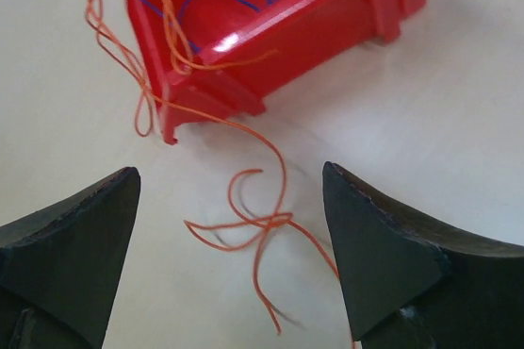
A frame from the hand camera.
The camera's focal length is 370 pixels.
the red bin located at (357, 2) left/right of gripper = right
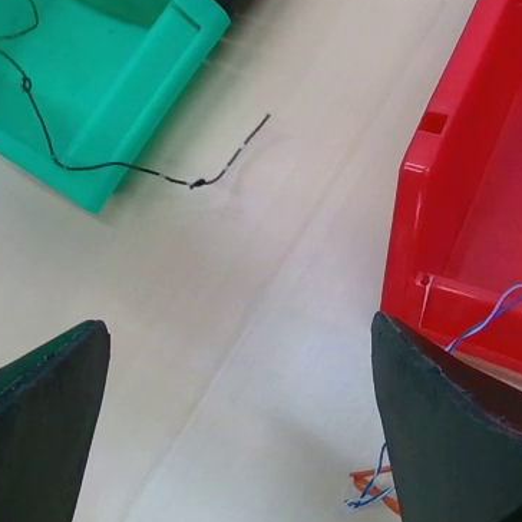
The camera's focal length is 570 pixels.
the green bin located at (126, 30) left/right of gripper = left
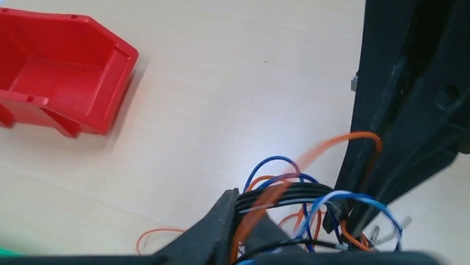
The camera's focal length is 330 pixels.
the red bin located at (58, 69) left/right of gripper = left
